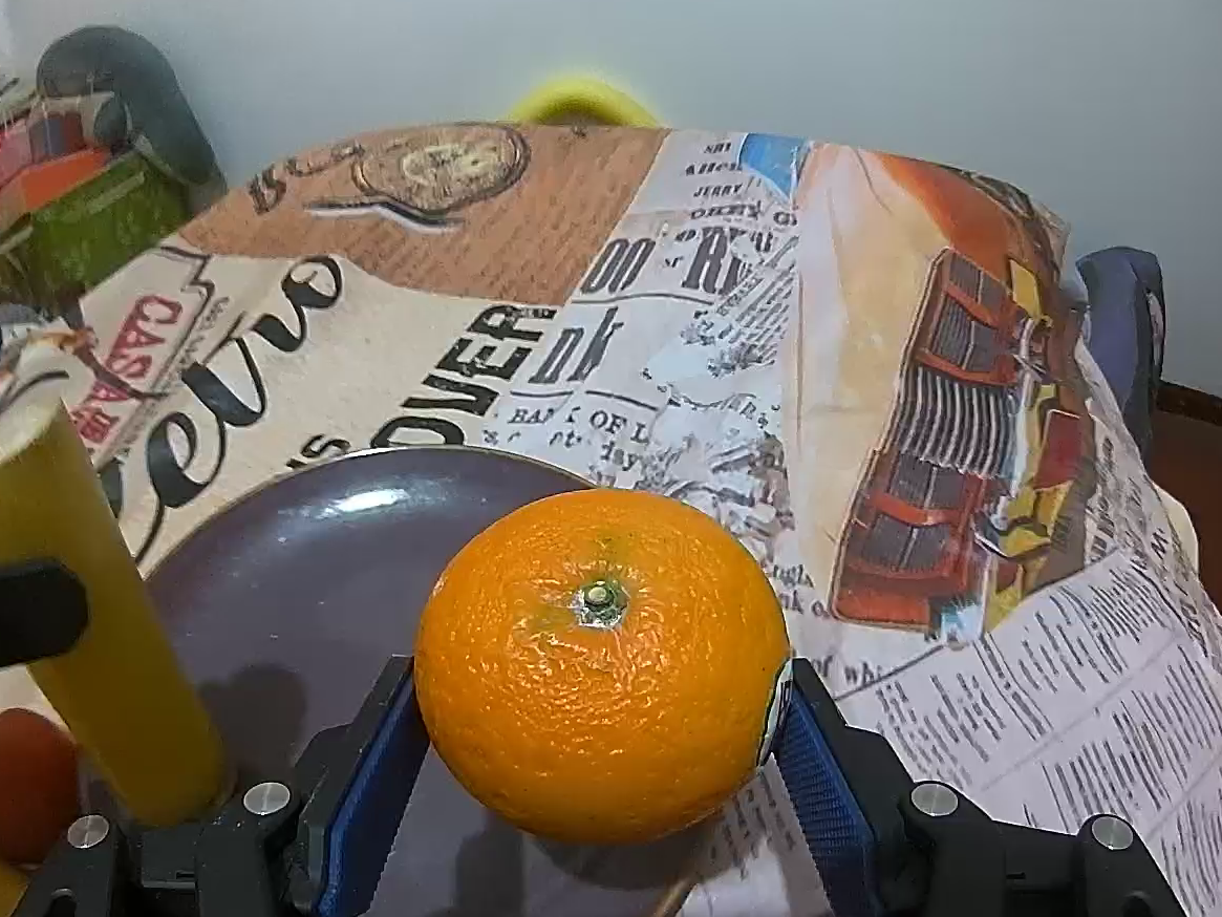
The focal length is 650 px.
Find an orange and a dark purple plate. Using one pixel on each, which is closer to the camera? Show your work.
Orange: at (604, 643), depth ≈ 8.8 cm
Dark purple plate: at (290, 596), depth ≈ 19.9 cm
Comparison: 8.8 < 19.9
Closer to the camera: orange
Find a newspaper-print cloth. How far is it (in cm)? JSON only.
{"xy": [826, 345], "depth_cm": 26.4}
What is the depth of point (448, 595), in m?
0.101
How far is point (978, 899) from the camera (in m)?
0.053
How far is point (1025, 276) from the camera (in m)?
0.316
